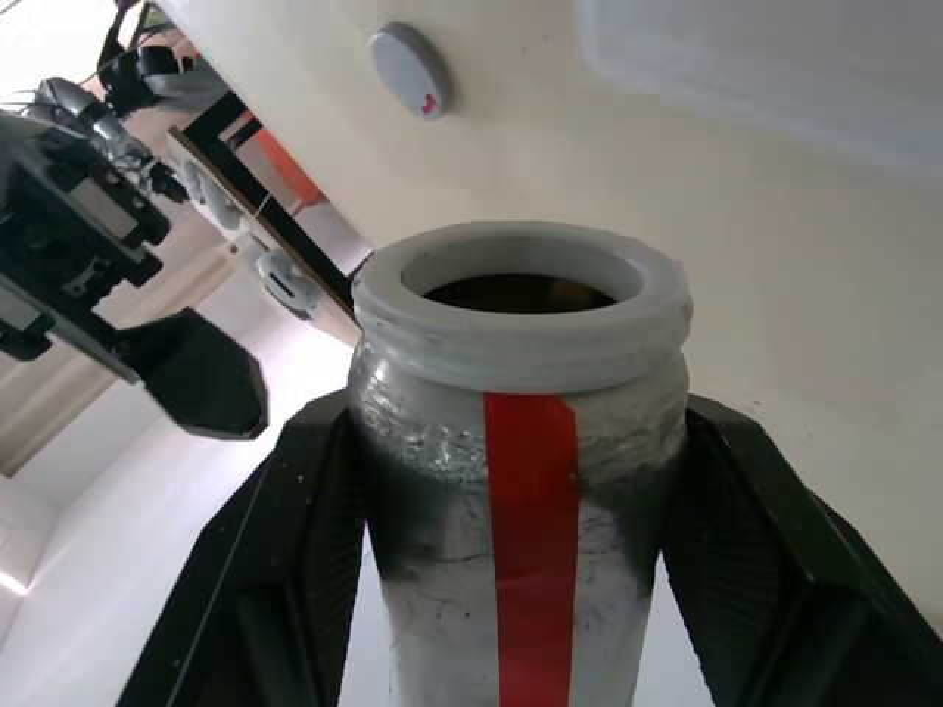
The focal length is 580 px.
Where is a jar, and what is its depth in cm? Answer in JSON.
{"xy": [568, 317], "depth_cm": 6.4}
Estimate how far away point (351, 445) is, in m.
0.079
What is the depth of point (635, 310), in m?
0.065
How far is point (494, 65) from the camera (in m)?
0.251
